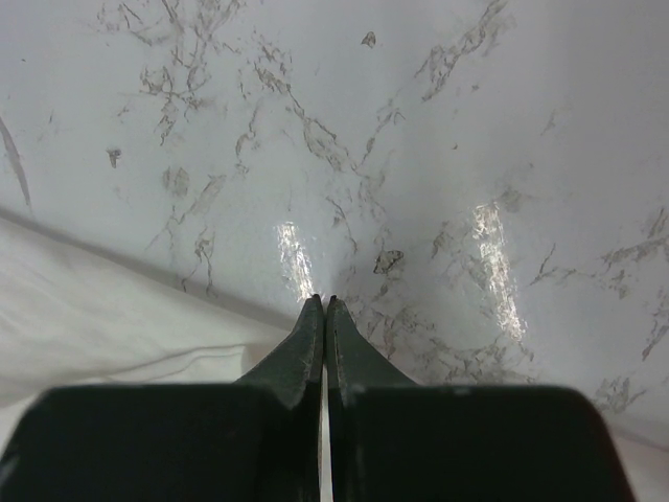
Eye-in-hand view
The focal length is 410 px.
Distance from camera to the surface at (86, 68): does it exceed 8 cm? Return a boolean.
True
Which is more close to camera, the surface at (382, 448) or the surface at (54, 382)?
The surface at (382, 448)
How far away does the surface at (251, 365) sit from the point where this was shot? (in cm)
Around 17.8 cm
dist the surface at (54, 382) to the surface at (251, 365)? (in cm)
Around 11.2 cm
